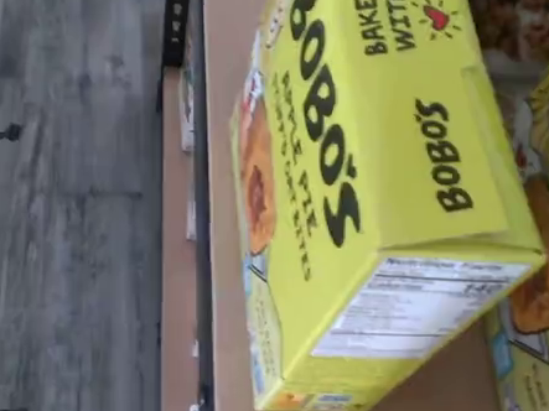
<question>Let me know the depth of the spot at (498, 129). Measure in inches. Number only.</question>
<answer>8.4</answer>
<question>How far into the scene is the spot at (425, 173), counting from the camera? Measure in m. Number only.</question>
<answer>0.197</answer>
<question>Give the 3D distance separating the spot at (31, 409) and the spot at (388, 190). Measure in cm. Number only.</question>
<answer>91.5</answer>
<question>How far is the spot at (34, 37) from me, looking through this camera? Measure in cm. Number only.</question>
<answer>133.7</answer>
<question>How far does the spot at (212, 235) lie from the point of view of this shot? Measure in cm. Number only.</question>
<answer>35.5</answer>
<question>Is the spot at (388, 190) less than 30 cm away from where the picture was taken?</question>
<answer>Yes</answer>
